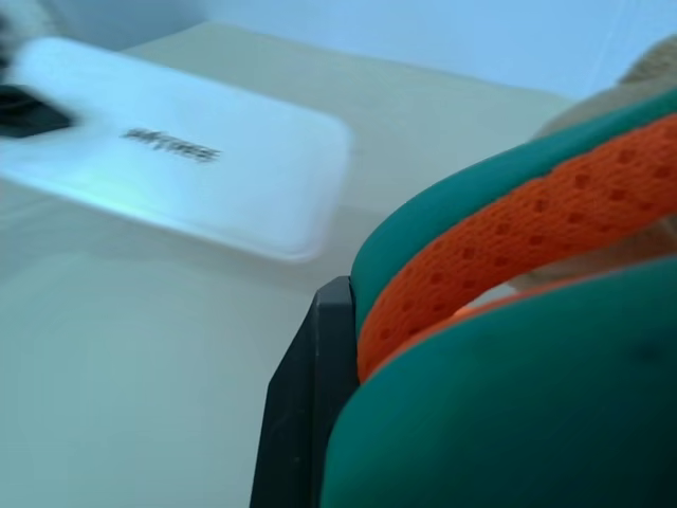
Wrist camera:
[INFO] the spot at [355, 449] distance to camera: 0.057 m
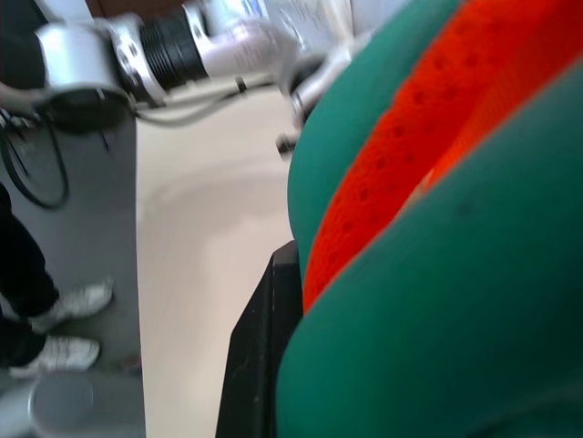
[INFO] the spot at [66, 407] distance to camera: 0.369 m
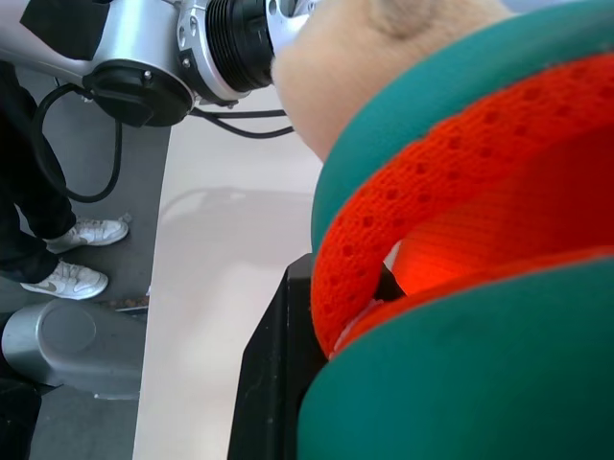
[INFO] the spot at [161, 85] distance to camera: 0.221 m
